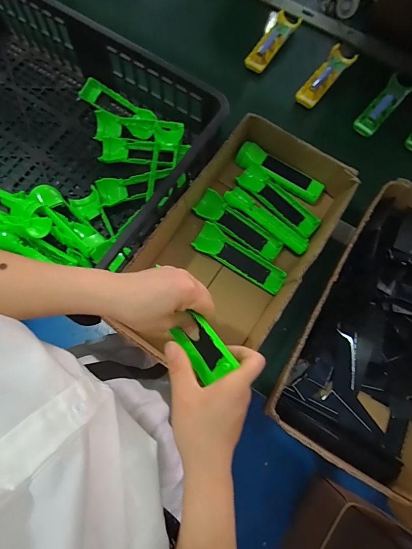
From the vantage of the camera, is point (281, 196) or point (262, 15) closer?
point (281, 196)

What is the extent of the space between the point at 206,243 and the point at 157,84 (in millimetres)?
287

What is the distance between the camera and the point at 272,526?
103.5cm

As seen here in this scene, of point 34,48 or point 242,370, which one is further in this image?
point 34,48

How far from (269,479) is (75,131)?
3.942 feet

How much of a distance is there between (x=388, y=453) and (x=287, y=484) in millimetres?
762

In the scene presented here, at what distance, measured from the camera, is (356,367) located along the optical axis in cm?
49.3

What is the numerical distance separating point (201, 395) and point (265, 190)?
42.0cm

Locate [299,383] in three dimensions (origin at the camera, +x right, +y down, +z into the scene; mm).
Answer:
(143, 167, 488)

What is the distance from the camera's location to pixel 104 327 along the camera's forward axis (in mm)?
526

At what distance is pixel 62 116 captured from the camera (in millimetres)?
627

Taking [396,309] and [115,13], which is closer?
[396,309]

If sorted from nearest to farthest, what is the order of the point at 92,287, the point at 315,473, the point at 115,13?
the point at 92,287
the point at 115,13
the point at 315,473

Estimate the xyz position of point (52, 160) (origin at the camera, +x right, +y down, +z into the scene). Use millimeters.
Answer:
(-290, -215, 603)

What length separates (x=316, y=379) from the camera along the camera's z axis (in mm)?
487

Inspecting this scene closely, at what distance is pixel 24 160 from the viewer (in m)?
0.599

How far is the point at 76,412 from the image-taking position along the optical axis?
217 millimetres

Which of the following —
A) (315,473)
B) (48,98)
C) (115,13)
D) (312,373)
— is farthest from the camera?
(315,473)

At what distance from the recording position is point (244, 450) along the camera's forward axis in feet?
3.849

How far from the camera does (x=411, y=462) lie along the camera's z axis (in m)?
0.443

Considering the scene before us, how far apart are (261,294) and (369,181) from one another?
397 millimetres

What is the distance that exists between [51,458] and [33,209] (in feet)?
1.440

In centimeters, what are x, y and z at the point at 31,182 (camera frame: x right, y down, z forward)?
(-32.3, -17.1, 59.1)
